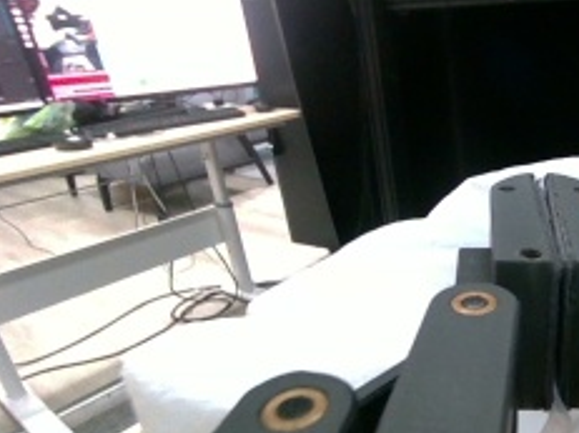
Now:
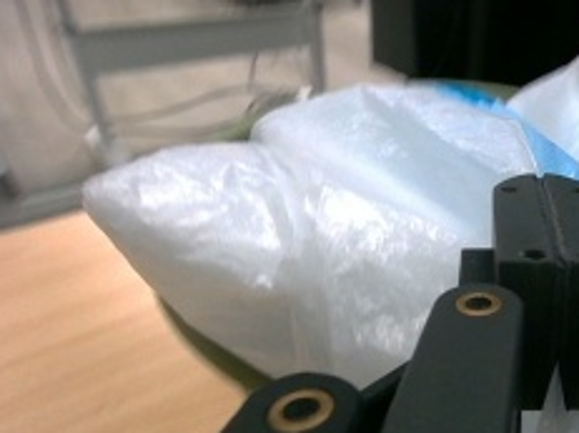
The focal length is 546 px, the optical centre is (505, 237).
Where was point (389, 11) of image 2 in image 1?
[300, 189]
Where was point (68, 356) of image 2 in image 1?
out of view
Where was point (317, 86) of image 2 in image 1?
[241, 277]
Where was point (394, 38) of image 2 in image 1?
[309, 213]
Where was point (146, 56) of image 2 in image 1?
[55, 291]
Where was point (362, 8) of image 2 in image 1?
[273, 189]
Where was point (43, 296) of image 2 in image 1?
out of view
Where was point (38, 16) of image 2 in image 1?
out of view
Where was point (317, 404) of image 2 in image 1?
on the gripper
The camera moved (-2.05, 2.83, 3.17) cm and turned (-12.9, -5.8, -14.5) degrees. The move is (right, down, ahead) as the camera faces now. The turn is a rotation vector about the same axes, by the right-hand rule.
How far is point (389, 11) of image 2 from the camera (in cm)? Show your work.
Same point in image 1: (300, 189)
Lens distortion: small
With the camera's turn undone = (300, 189) rotated by (12.9, 5.8, 14.5) degrees = (386, 20)
Shift in y = 20 - 11 = 9 px, too small to triangulate
Depth ≈ 208.4 cm
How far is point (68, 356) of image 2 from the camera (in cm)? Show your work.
Same point in image 1: out of view, so can't triangulate
Depth ≈ 36.1 cm
